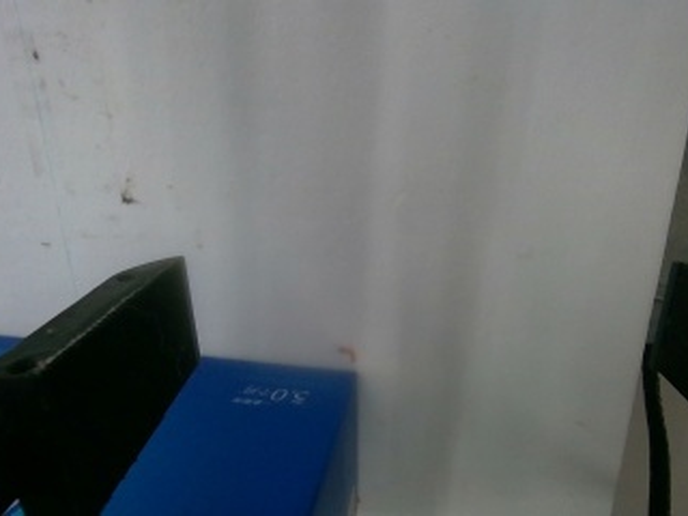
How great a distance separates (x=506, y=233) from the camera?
21.2 centimetres

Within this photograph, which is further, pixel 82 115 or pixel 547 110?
pixel 82 115

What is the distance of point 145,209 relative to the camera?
244mm

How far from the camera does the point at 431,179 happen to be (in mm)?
212

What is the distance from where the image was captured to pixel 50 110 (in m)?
0.238

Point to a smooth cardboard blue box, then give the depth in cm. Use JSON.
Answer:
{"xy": [244, 441], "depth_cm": 19.6}

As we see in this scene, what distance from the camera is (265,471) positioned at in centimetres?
18.0

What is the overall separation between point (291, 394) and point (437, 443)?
0.290 feet

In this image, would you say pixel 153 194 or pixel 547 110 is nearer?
pixel 547 110

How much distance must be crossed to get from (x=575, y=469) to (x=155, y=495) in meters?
0.205

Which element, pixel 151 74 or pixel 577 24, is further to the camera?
pixel 151 74

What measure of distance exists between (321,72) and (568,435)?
21.9 cm

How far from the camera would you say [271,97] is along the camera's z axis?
215 millimetres

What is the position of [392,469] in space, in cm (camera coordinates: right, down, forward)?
(2.8, 12.0, 26.2)

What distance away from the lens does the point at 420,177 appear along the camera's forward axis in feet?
0.697

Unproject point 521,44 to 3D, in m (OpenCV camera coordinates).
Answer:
(0.074, -0.089, 0.188)

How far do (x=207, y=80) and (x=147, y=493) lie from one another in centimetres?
17.3

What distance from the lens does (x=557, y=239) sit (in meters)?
0.208
